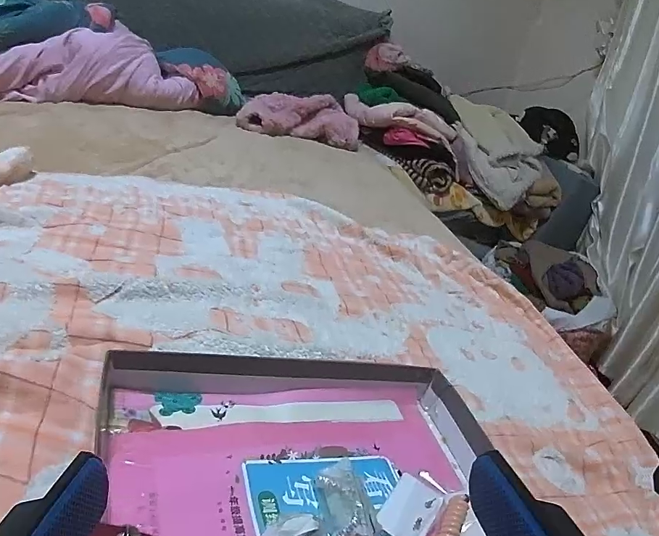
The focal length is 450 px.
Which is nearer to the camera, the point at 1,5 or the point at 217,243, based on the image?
the point at 217,243

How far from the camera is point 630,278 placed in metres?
1.562

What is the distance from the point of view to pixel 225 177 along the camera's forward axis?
849 mm

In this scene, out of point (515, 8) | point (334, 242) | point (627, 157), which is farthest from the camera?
point (515, 8)

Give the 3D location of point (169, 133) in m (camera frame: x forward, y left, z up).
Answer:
(1.045, 0.393, 0.352)

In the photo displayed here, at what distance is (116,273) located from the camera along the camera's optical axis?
431mm

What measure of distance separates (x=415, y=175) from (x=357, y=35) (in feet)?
2.597

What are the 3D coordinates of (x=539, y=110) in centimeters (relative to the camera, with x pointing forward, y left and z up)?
(198.3, -105.7, 81.9)

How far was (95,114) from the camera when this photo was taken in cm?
106.2

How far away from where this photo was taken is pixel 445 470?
34.8cm

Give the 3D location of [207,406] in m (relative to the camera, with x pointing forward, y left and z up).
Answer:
(0.321, 0.093, -0.105)

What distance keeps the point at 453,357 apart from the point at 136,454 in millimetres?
387

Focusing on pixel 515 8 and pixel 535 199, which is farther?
pixel 515 8

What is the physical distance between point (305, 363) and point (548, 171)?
1.860 m

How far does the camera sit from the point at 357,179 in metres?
1.166

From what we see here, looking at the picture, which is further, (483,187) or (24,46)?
(483,187)

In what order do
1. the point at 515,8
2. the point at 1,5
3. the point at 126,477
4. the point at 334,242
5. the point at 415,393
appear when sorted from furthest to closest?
the point at 515,8 → the point at 1,5 → the point at 334,242 → the point at 415,393 → the point at 126,477

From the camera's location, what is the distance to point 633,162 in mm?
1563

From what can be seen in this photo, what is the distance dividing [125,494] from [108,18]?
5.742 feet

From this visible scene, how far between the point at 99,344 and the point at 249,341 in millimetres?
139

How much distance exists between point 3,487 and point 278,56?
6.438 feet

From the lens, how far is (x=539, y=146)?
6.180 ft

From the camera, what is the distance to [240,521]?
24.2 centimetres
